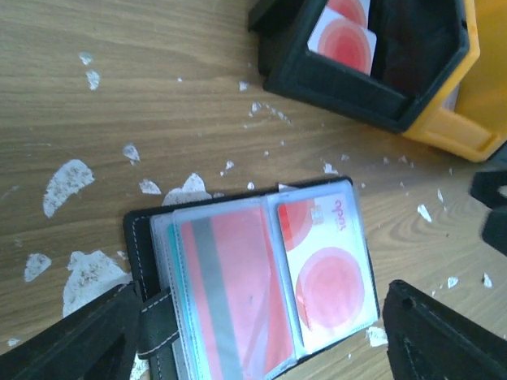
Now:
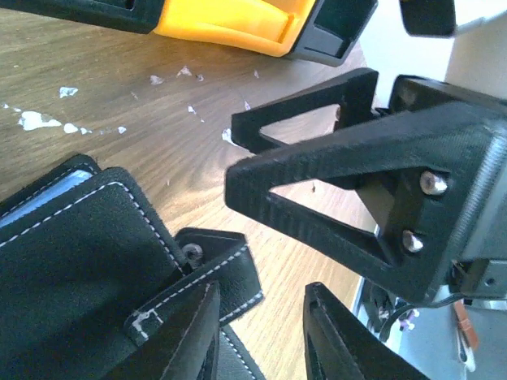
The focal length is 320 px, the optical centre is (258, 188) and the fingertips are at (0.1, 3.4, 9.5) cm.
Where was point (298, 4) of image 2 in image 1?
[503, 128]
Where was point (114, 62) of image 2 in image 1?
[367, 145]
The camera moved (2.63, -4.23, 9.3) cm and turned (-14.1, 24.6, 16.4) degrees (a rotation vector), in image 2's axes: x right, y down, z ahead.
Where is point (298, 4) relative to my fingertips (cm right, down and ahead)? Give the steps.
In image 1: (503, 128)
Lens distortion: small, but the point shifts too little to triangulate reliably
Depth ≈ 21.3 cm
Right of the camera ≈ 2.7 cm
Down from the camera ≈ -12.4 cm
Offset = (right, down, depth) - fingertips = (2.7, -12.4, 21.3) - (0.1, 3.4, 9.5) = (2.6, -15.8, 11.8) cm
Is that point where the fingertips would close? no
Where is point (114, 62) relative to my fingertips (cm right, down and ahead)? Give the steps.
In image 1: (367, 145)
Lens distortion: small
With the camera's turn undone = (367, 145) rotated by (14.1, -24.6, -16.4) degrees = (201, 53)
Shift in x = 201 - 114 = 87 px
Pixels from centre = 201 - 258 = -57 px
Depth = (focal length × move right - pixels from centre × move ahead) / shift = (320 × 2.63 - (-57) × 9.3) / 87 = (841.6 - (-530.1)) / 87 = 1371.7 / 87 = 15.8 cm
Right of the camera = (x - centre x) × depth / focal length = (114 - 258) × 15.8 / 320 = -7.1 cm
Down from the camera = (y - centre y) × depth / focal length = (62 - 188) × 15.8 / 320 = -6.2 cm
Offset = (right, down, depth) - fingertips = (-7.1, -6.2, 15.8) - (0.1, 3.4, 9.5) = (-7.2, -9.6, 6.3) cm
Is that point where the fingertips would close? no
